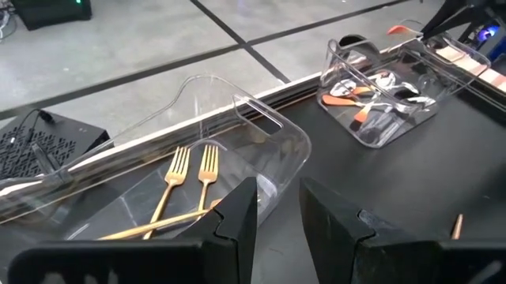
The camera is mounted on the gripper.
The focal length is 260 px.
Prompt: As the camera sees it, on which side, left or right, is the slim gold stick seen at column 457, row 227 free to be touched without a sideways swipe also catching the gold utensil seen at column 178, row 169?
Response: right

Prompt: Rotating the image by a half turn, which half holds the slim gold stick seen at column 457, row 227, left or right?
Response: left

